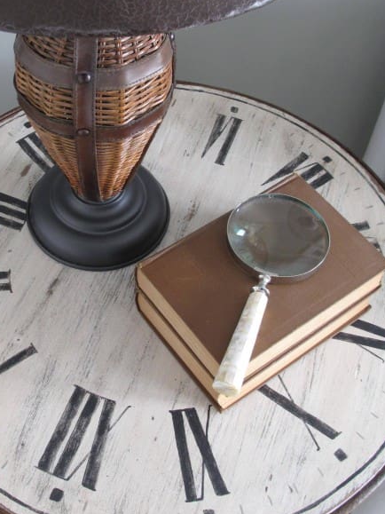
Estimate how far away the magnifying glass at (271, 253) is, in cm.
61.8
